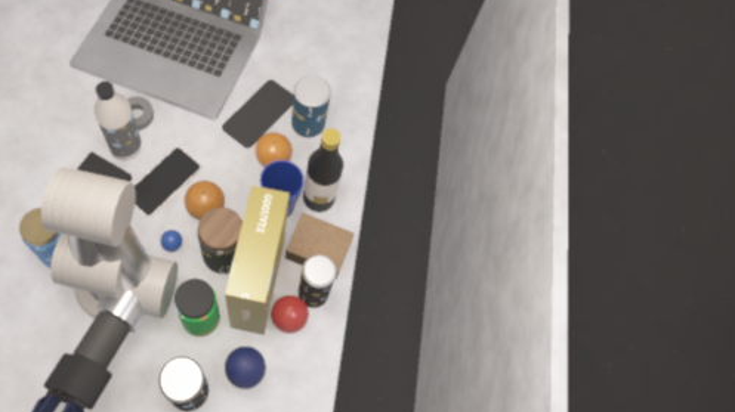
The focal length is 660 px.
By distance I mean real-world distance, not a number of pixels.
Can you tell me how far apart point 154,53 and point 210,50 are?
0.375 feet

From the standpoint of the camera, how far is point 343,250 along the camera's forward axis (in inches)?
45.19

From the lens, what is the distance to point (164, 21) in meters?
1.321

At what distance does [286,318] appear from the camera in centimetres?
107.6

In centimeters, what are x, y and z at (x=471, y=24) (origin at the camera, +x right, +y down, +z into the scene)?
(33.6, -60.5, 227.1)

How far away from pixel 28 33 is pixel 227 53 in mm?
421

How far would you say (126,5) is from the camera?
1324mm

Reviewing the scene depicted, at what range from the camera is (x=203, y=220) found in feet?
3.410

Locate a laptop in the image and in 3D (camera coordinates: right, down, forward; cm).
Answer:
(182, 6), at (-38.7, -41.9, 133.9)

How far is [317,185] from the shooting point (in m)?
1.117

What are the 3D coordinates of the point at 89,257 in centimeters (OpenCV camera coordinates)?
(-40.0, 7.6, 91.2)

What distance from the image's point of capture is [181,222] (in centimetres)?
116.9

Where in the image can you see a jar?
(219, 238)

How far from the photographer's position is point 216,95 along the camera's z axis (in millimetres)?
1271

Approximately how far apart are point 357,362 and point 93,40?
1036mm

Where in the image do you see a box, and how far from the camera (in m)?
(318, 241), 1.147 m
